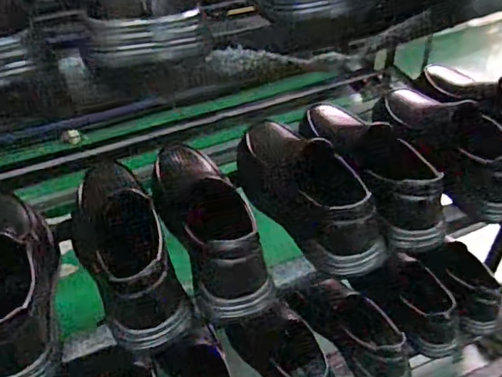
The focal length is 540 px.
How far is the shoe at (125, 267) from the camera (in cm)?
61.0
